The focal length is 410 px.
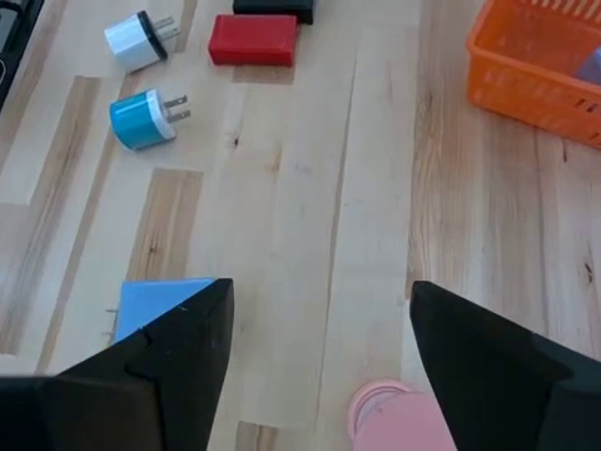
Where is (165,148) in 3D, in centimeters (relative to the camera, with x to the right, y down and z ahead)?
(-9.7, -5.6, 29.0)

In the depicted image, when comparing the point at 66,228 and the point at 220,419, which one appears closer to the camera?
the point at 220,419

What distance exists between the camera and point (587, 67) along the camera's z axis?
10.34 inches

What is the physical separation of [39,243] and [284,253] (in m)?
0.173

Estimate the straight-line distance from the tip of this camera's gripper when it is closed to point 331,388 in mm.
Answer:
142

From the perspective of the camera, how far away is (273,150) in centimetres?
28.2

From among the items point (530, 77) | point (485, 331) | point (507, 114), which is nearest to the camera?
point (485, 331)

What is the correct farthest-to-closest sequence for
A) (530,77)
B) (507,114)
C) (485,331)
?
(507,114)
(530,77)
(485,331)

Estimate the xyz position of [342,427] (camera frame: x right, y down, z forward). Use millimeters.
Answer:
(23, 112, 224)

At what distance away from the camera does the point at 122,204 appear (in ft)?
0.916

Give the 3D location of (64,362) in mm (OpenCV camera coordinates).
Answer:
(-148, 86, 247)

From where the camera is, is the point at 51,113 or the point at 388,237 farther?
the point at 51,113

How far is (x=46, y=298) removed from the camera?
0.262 meters

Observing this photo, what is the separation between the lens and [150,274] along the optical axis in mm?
261

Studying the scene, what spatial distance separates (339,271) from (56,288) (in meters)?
0.187

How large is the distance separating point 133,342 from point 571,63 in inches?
12.96

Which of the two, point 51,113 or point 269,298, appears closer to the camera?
point 269,298

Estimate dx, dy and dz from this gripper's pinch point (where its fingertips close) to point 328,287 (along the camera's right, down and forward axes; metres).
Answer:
(0.011, 0.018, 0.140)

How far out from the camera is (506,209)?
256 mm

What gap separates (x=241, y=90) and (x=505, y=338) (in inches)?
10.62

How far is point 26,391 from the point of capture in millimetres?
34

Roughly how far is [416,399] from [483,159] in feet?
0.599

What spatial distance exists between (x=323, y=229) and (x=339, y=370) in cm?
8.5

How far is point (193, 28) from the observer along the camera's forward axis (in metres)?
0.324

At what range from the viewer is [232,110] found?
0.970ft

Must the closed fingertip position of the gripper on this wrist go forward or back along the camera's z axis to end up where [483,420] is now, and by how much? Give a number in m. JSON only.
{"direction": "back", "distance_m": 0.035}

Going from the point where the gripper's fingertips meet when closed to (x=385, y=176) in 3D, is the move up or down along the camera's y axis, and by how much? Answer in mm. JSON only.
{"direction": "up", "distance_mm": 52}
